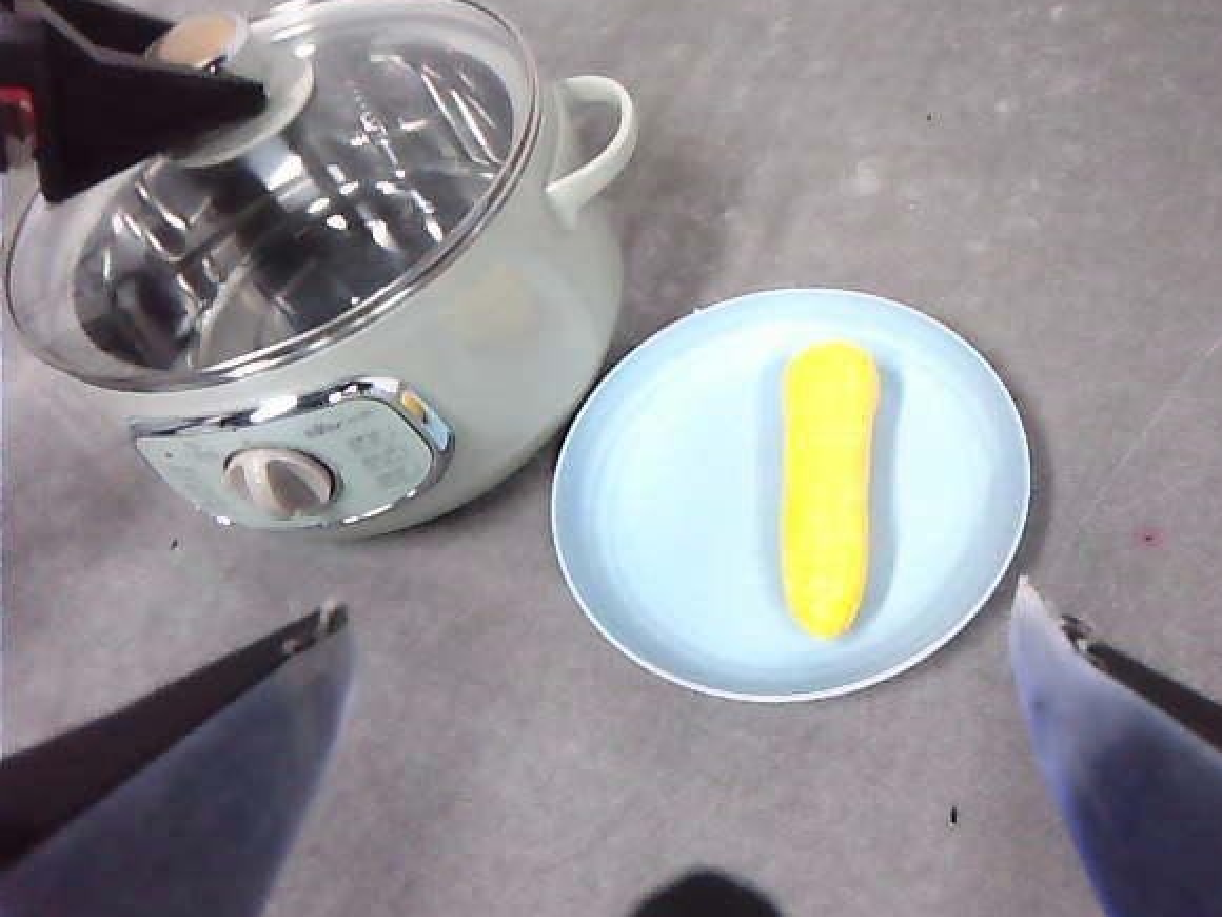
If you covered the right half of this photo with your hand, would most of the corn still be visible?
No
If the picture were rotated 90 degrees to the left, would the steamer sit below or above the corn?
Below
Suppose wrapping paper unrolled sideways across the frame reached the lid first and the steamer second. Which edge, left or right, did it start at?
Left
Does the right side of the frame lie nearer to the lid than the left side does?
No
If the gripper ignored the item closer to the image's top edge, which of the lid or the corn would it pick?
The corn
